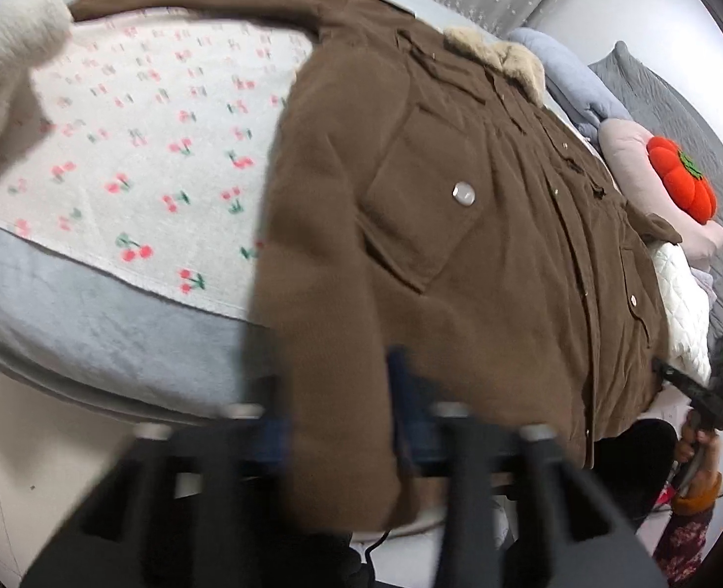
camera range to the spot at pixel (287,60): 204 millimeters
the spot at pixel (360,209) camera range: 125 millimeters
deeper of the spot at pixel (263,211) and the spot at pixel (495,202): The spot at pixel (495,202)
the spot at pixel (485,500) depth from viewpoint: 46 millimeters
spatial distance the spot at pixel (263,211) to the spot at pixel (485,500): 146 millimeters
less depth (the spot at pixel (309,526) vs the spot at pixel (508,381)): The spot at pixel (309,526)
